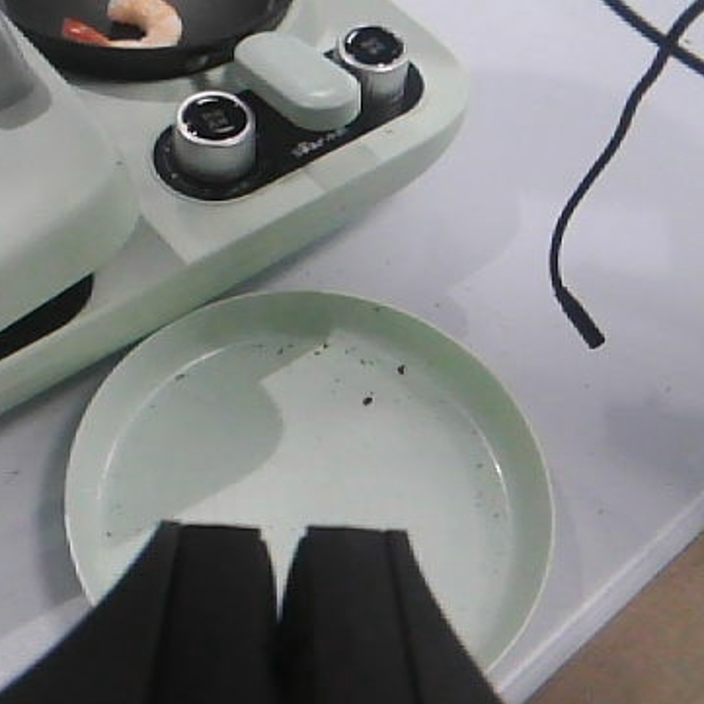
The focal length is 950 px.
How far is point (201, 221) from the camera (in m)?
0.382
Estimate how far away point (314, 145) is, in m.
0.409
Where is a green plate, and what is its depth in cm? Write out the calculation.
Location: (279, 412)
Endpoints: (81, 425), (550, 504)
Size in pixels = √((550 − 81)² + (504 − 425)²) = 476 px
Actual size ≈ 18.5 cm
Distance = focal length × actual size ÷ size in pixels = 950 × 18.5 ÷ 476 = 36.9 cm
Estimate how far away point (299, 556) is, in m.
0.106
